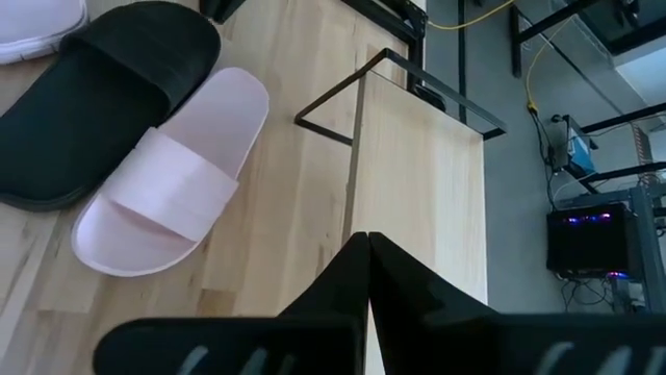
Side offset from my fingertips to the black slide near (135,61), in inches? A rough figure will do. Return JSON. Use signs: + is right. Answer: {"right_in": -8}
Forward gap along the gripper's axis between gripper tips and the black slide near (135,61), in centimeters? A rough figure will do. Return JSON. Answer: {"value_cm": 22}
